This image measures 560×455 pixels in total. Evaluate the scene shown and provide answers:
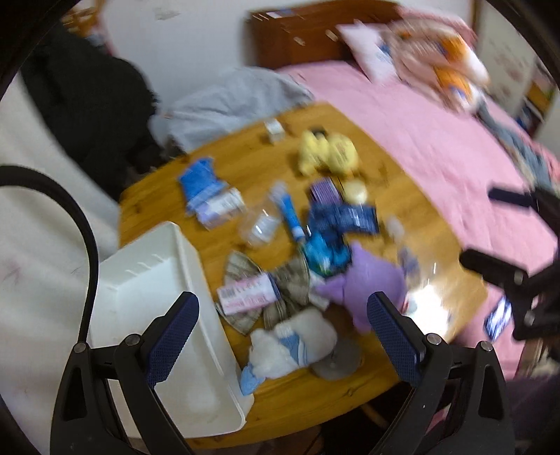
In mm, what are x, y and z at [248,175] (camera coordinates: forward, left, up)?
(417, 59, 112)

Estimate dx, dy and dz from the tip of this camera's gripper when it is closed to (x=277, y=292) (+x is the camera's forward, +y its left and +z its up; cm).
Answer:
(15.7, 0.1, -4.9)

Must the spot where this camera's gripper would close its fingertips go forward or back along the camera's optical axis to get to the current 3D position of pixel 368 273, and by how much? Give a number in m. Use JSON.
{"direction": "forward", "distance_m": 0.118}

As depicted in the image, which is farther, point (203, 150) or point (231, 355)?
point (203, 150)

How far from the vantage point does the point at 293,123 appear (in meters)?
0.48

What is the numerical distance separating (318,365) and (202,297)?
0.604 ft

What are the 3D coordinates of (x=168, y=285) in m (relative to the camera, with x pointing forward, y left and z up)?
(0.330, 0.189, -0.093)

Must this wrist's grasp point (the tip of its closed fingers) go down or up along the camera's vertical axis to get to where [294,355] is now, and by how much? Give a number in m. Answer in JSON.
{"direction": "down", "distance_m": 0.113}

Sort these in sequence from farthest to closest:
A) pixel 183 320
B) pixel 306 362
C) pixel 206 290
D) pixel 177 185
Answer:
1. pixel 177 185
2. pixel 206 290
3. pixel 306 362
4. pixel 183 320

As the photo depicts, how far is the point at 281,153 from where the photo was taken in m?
0.43

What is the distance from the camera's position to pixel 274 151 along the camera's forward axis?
1.435 ft

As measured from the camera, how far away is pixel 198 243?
365mm

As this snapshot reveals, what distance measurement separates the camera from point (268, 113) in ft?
2.25

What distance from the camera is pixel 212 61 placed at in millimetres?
743

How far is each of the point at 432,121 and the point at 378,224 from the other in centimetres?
65.0

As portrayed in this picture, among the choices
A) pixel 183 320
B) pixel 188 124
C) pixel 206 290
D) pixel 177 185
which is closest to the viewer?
pixel 183 320

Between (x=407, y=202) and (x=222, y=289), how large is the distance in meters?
0.35

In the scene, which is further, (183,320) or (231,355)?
(231,355)

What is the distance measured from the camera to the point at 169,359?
0.07m

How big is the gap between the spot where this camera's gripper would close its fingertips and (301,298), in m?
0.16

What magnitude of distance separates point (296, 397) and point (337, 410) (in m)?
0.06

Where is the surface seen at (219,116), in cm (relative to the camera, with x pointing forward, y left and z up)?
(66.2, 20.6, 40.4)

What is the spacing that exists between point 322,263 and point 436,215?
245 millimetres

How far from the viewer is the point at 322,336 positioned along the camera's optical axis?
232 millimetres

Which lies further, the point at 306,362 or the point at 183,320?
the point at 306,362

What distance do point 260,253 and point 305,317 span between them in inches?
5.22

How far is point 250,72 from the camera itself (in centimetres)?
67.6
